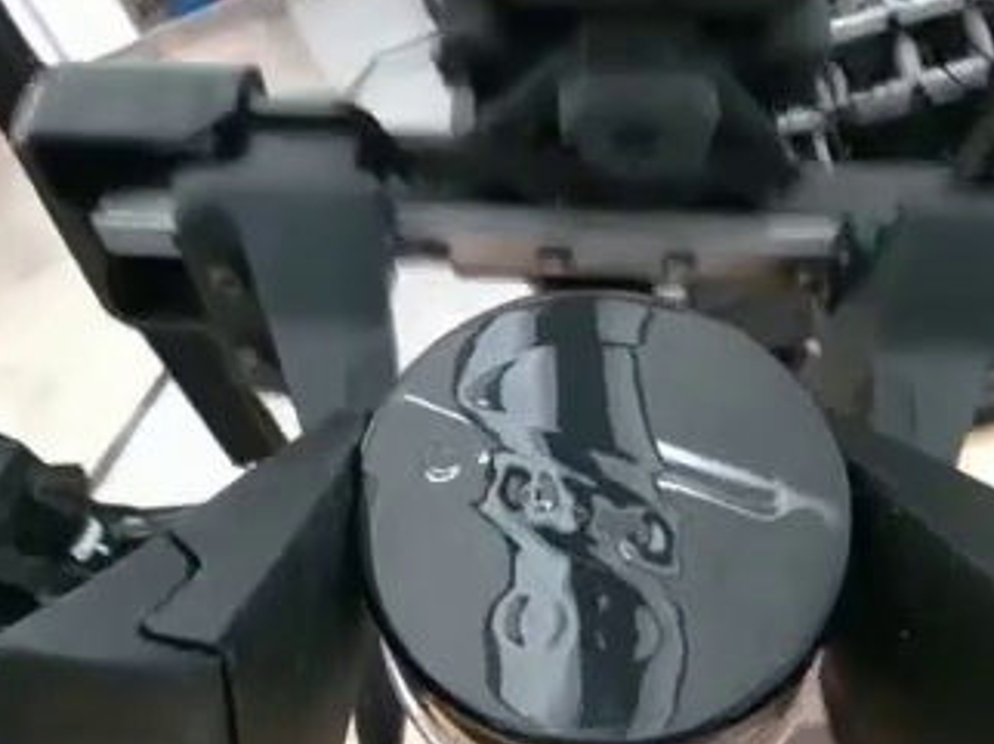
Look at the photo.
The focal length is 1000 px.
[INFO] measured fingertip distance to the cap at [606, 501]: 0.9 inches
